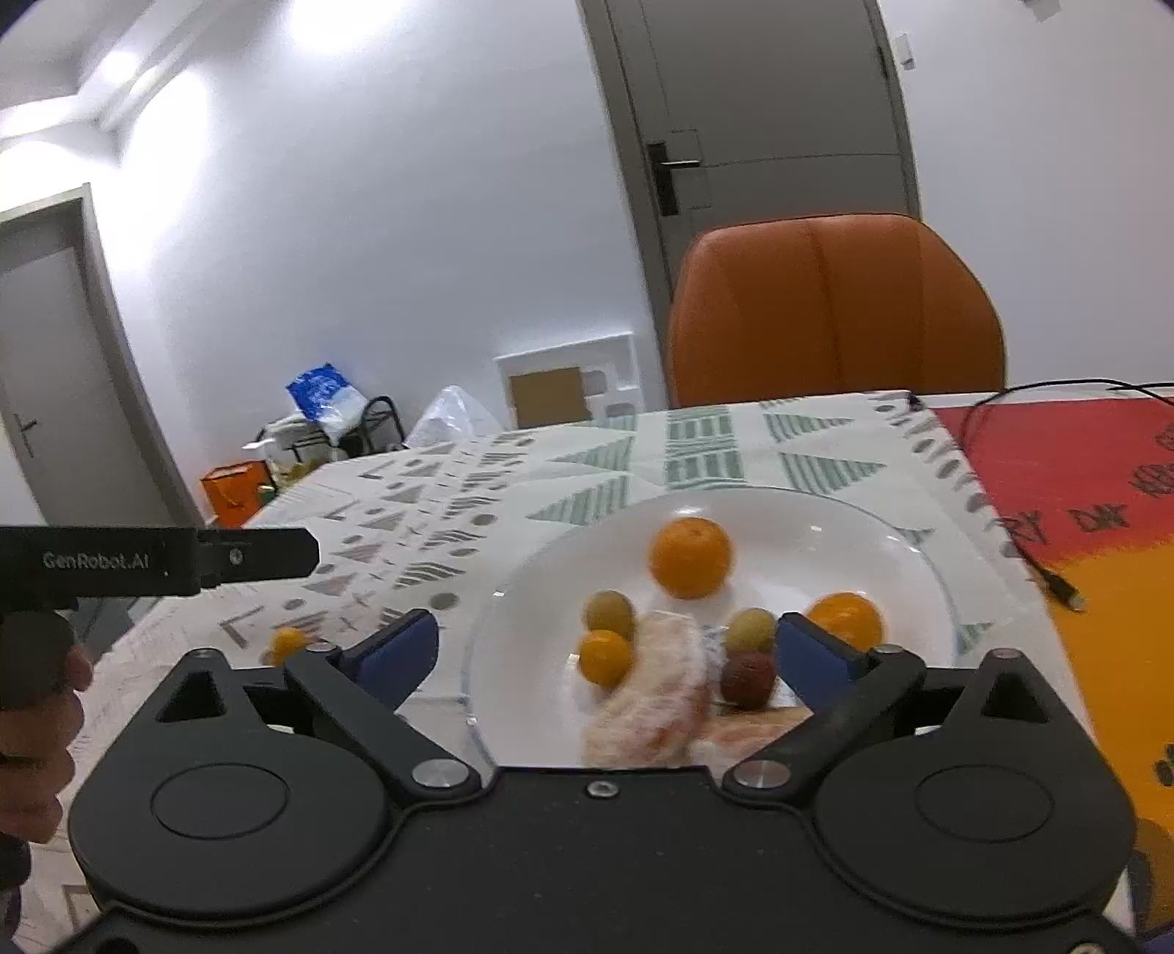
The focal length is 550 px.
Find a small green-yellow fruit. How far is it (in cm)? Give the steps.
Position in the image: (609, 610)
Endpoints: (584, 606), (634, 618)
Apparent span = sqrt((634 - 584)**2 + (618 - 606)**2) = 51 px
Actual span ~ 2.5 cm
Depth = focal length * actual span / apparent span = 550 * 2.5 / 51 = 27.0 cm
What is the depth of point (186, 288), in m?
1.847
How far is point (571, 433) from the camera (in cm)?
52.1
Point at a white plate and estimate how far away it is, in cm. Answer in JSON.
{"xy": [800, 548], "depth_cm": 26.6}
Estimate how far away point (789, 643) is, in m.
0.117
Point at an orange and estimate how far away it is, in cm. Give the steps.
Position in the image: (690, 555)
Endpoints: (662, 528), (720, 586)
Apparent span = sqrt((720 - 662)**2 + (586 - 528)**2) = 82 px
Actual span ~ 4.2 cm
Depth = focal length * actual span / apparent span = 550 * 4.2 / 82 = 28.2 cm
